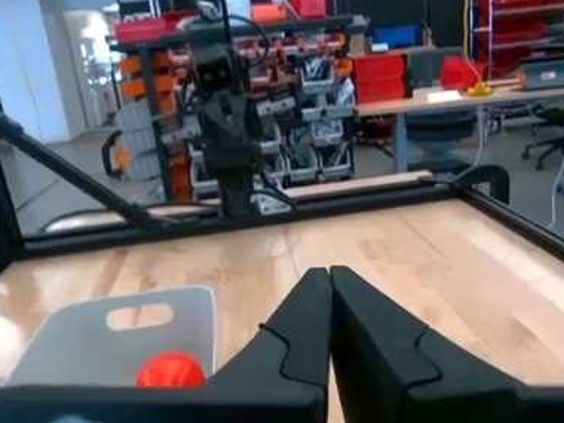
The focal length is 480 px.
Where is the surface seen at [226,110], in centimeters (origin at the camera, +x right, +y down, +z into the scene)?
(-6.8, -12.3, 58.4)

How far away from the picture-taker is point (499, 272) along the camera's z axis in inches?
21.56

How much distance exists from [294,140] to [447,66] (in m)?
0.95

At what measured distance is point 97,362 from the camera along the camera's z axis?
402 mm

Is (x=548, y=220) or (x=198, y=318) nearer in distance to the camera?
(x=198, y=318)

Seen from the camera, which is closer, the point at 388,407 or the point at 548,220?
the point at 388,407

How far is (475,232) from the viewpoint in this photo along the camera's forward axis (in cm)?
65.7

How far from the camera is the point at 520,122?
4284 millimetres

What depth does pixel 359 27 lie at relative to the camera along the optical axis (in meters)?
2.40

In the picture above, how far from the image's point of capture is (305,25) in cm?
219.8

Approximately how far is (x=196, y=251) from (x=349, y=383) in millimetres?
636

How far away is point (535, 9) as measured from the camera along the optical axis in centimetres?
372.7

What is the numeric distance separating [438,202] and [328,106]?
1.54 metres

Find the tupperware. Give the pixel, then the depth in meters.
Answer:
(107, 336), 0.412 meters

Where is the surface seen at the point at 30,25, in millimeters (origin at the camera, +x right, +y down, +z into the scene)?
(-2433, -1792, 4584)

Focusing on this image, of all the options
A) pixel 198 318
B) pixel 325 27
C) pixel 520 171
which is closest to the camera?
pixel 198 318

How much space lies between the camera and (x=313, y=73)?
2.24 m

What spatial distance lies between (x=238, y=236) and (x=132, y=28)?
2.14 metres
